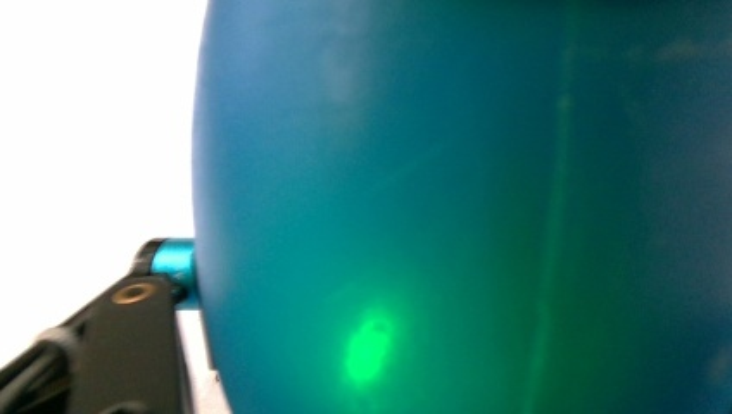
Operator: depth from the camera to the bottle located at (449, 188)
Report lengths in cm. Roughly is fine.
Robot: About 6cm.
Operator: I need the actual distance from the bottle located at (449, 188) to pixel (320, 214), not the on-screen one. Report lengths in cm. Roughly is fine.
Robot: About 2cm.
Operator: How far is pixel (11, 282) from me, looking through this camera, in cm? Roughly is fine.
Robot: About 19cm.
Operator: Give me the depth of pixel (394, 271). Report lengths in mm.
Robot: About 59mm.
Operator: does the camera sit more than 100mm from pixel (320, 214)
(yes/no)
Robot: No.
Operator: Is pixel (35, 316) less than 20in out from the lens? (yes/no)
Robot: Yes.
